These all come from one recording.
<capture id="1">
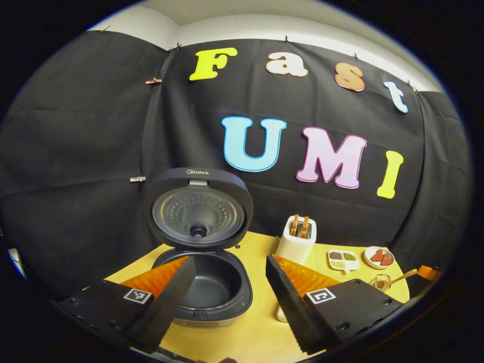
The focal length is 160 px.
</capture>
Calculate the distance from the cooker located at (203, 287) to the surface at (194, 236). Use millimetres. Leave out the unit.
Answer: 181
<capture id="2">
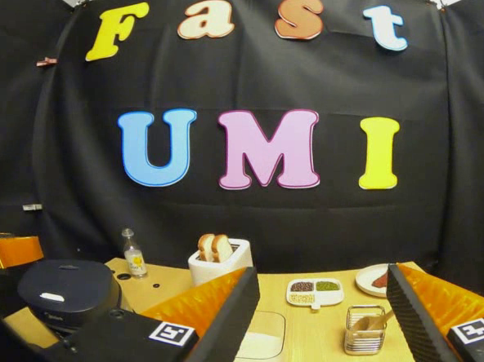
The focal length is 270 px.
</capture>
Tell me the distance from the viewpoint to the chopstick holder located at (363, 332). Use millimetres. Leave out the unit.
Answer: 371
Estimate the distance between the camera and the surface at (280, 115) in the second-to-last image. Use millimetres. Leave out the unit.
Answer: 749
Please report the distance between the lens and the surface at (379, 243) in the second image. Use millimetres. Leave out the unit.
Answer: 923
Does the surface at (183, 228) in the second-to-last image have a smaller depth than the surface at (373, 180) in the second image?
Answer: Yes
